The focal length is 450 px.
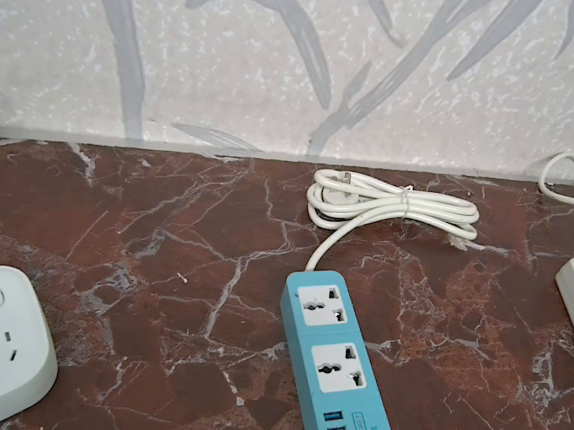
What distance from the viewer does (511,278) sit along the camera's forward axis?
0.439m

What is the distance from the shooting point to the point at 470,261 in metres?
0.446

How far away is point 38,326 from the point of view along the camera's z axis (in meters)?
0.293

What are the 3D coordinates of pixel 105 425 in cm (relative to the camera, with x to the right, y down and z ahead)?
(-11.9, 13.1, 28.5)

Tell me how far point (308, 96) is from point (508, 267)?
0.269 meters

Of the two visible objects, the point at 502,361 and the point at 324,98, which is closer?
the point at 502,361

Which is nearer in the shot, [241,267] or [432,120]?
[241,267]

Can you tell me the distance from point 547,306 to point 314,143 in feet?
0.972

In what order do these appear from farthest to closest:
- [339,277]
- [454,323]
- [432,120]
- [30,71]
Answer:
[432,120]
[30,71]
[454,323]
[339,277]

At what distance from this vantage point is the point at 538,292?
0.432m

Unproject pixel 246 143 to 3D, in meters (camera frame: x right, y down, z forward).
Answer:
(-0.047, -0.075, 0.531)

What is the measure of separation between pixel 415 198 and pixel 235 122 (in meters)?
0.213

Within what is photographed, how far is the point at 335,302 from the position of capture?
346 mm

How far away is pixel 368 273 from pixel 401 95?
208 mm

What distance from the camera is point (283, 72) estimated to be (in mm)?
484

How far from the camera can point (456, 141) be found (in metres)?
0.559

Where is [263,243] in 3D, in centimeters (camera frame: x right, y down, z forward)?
(-2.1, 2.7, 41.7)

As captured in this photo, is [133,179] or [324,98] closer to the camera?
[133,179]

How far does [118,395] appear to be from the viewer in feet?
0.982

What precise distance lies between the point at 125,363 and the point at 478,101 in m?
0.454

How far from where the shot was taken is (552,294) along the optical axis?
43.2cm

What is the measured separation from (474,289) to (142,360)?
0.996ft

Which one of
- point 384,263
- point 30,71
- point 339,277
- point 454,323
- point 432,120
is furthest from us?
point 432,120
